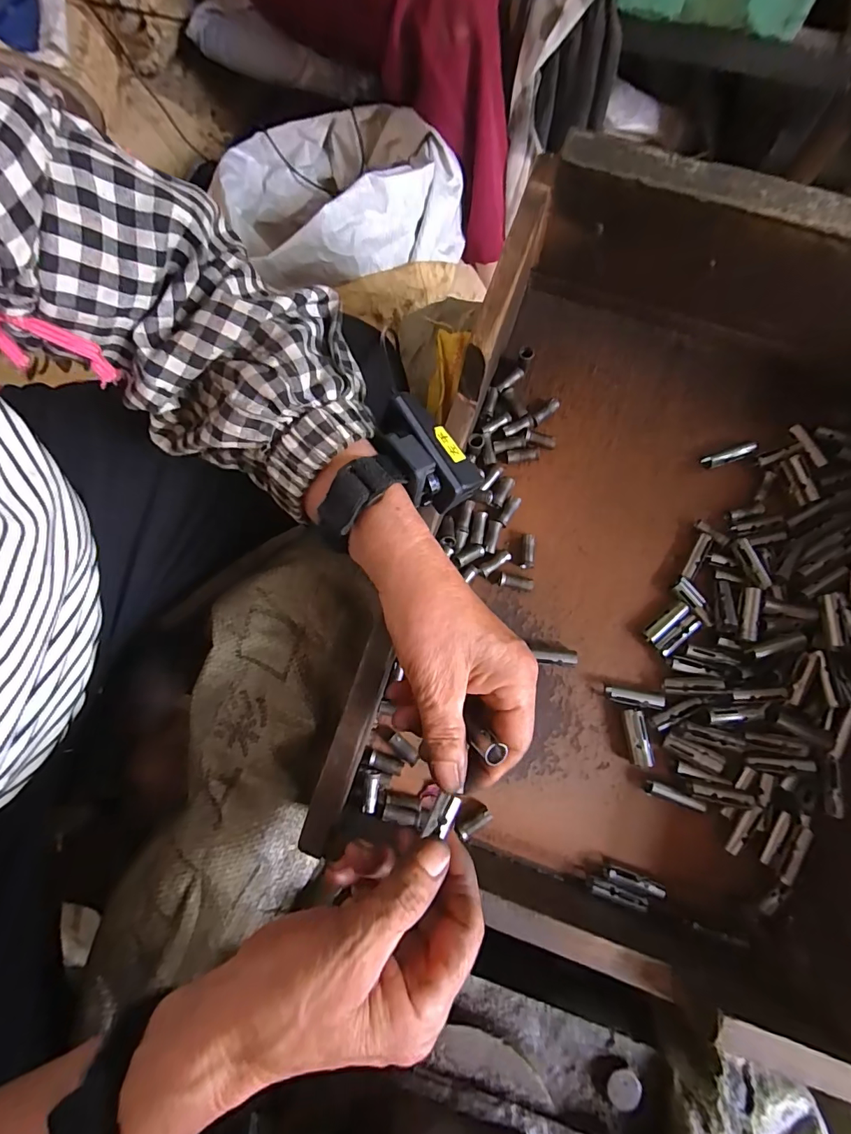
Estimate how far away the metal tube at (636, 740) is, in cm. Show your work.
Opposite edges: (631, 709), (646, 771)
Actual size ≈ 4.5 cm
Apparent size = √((646 − 631)² + (771 − 709)²) = 64 px
Focal length ≈ 450 px
Depth = focal length × actual size / apparent size = 450 × 4.5 / 64 = 31.6 cm
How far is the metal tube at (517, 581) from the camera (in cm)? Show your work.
Opposite edges: (497, 578), (533, 586)
Actual size ≈ 2.7 cm
Apparent size = √((533 − 497)² + (586 − 578)²) = 37 px
Depth = focal length × actual size / apparent size = 450 × 2.7 / 37 = 32.8 cm
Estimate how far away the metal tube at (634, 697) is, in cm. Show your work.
Opposite edges: (603, 692), (666, 704)
Actual size ≈ 4.5 cm
Apparent size = √((666 − 603)² + (704 − 692)²) = 64 px
Depth = focal length × actual size / apparent size = 450 × 4.5 / 64 = 31.6 cm
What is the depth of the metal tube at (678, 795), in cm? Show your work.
Opposite edges: (643, 784), (707, 808)
Actual size ≈ 4.5 cm
Apparent size = √((707 − 643)² + (808 − 784)²) = 68 px
Depth = focal length × actual size / apparent size = 450 × 4.5 / 68 = 29.8 cm
